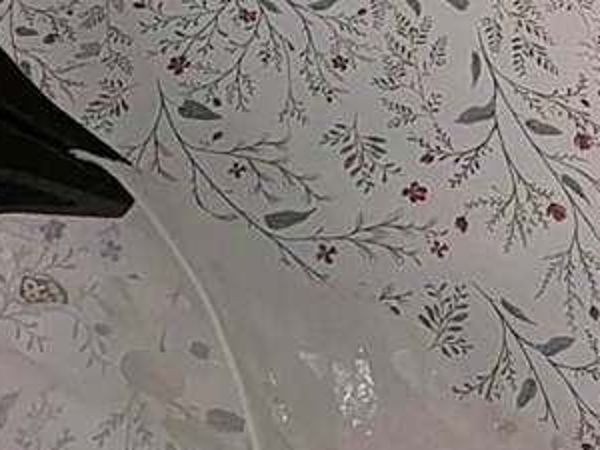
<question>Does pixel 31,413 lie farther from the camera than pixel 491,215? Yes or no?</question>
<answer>No.</answer>
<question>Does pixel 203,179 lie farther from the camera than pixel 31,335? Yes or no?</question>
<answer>Yes.</answer>
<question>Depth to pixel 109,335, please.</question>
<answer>41 cm.</answer>
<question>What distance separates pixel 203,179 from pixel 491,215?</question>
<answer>20 cm.</answer>
